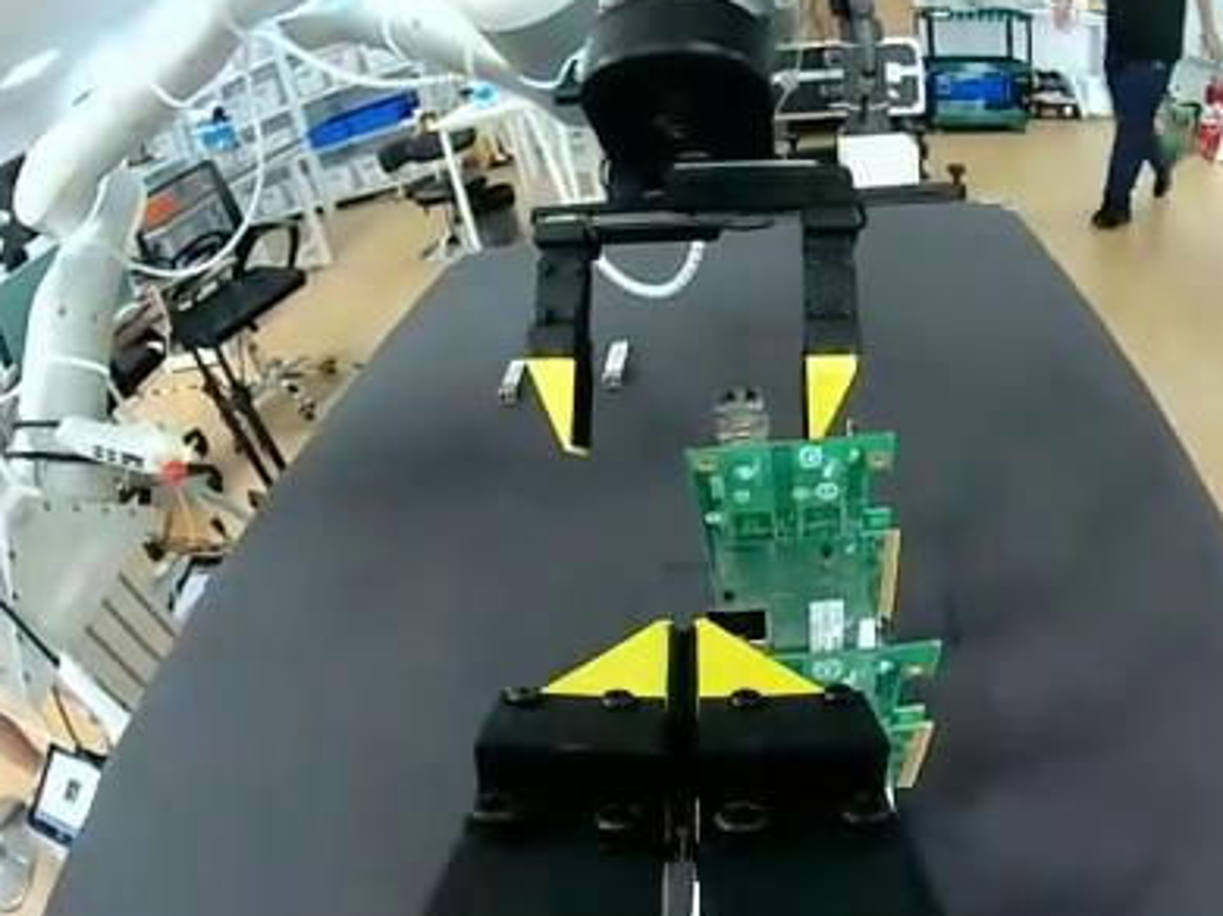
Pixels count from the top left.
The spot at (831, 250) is 17 centimetres above the table.
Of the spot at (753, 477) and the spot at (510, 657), the spot at (510, 657) is lower.
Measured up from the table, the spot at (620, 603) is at 0 centimetres.
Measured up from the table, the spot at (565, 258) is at 18 centimetres.
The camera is 28 centimetres above the table.
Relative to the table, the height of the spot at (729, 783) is 20 centimetres.
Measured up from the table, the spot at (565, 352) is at 15 centimetres.
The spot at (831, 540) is 10 centimetres above the table.
